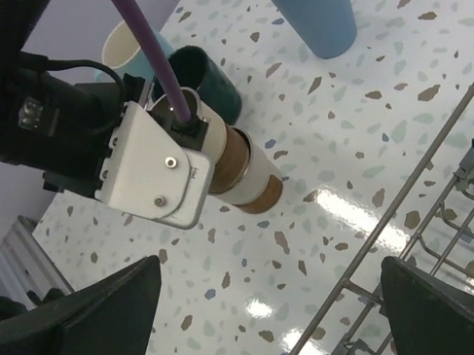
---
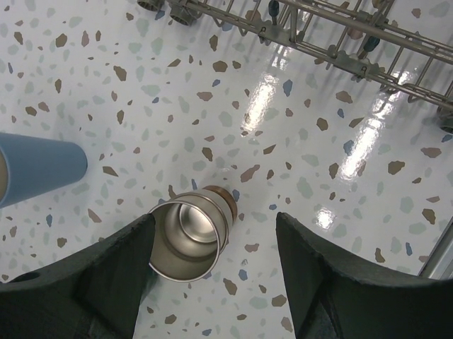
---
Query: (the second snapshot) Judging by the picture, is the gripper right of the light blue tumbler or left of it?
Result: right
